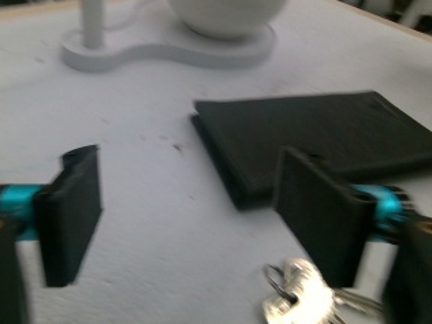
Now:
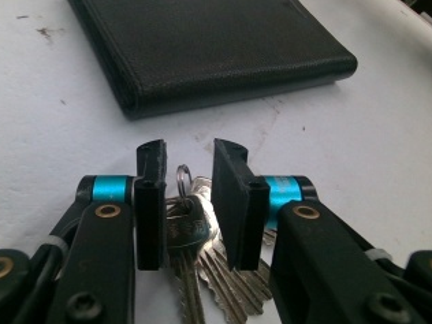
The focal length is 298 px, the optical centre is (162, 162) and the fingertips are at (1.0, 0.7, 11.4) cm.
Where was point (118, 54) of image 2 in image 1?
[230, 161]
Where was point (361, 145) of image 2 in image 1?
out of view
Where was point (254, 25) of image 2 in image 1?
[343, 129]
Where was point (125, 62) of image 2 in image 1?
[235, 167]
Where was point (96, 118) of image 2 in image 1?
[214, 209]
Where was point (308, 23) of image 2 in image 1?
[400, 121]
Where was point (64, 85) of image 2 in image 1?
[193, 185]
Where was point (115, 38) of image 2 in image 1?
[227, 150]
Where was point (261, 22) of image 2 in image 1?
[349, 126]
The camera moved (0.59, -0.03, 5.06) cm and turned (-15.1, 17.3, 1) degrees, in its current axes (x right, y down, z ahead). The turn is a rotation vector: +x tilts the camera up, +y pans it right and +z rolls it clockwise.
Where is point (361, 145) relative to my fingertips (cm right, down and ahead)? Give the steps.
Same point in image 1: out of view, so can't triangulate
Depth ~ 20.5 cm
Right of the camera = (x - centre x) * depth / focal length = (361 - 162) * 20.5 / 298 = 13.7 cm
Down from the camera = (y - centre y) * depth / focal length = (145 - 162) * 20.5 / 298 = -1.2 cm
From the fingertips = (right, down, depth) - fingertips = (13.7, -1.2, 20.5) - (1.0, 0.7, 11.4) = (12.7, -1.9, 9.1) cm
Between the fingers? no
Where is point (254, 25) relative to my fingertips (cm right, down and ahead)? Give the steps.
Same point in image 1: (343, 129)
Lens distortion: small
Without the rotation = (343, 129) rotated by (15.1, -17.3, -1) degrees = (242, 52)
Parallax in y = 52 - 25 = 27 px
Pixels from centre = 52 - 162 = -110 px
Depth = (focal length * move down - pixels from centre * move ahead) / parallax = (298 * (-0.03) - (-110) * 5.06) / 27 = (-8.94 - (-556.6)) / 27 = 547.66 / 27 = 20.3 cm
Right of the camera ~ 6.3 cm
Down from the camera ~ -9.5 cm
From the fingertips = (right, down, depth) - fingertips = (6.3, -9.5, 20.3) - (1.0, 0.7, 11.4) = (5.3, -10.2, 8.9) cm
Between the fingers? no
